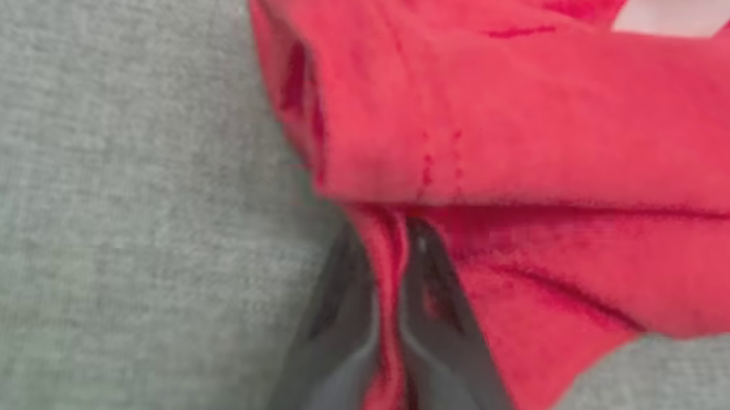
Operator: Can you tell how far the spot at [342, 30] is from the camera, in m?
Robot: Around 0.086 m.
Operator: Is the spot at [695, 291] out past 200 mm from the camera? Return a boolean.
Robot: False
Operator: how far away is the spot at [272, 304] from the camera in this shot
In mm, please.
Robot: Looks like 96 mm.
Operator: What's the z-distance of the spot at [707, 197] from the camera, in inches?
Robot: It's roughly 4.4 in from the lens.
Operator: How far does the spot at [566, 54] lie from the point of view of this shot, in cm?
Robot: It's about 10.1 cm away.
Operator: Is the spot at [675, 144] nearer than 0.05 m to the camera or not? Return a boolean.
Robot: False
